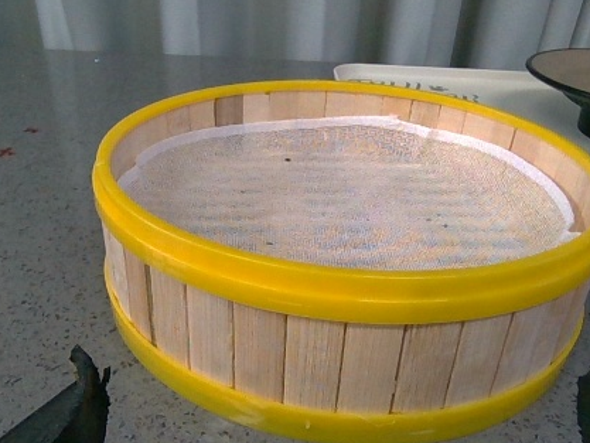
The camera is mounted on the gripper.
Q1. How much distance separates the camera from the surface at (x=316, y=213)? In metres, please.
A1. It's roughly 0.283 metres from the lens.

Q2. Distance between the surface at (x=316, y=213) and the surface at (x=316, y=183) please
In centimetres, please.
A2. About 3.6 centimetres apart.

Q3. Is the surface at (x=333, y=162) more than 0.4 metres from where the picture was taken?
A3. No

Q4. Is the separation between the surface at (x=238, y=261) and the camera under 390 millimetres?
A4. Yes

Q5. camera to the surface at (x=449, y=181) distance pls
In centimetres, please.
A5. I'd estimate 32.2 centimetres.

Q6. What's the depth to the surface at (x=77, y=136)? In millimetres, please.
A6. Approximately 444 millimetres.

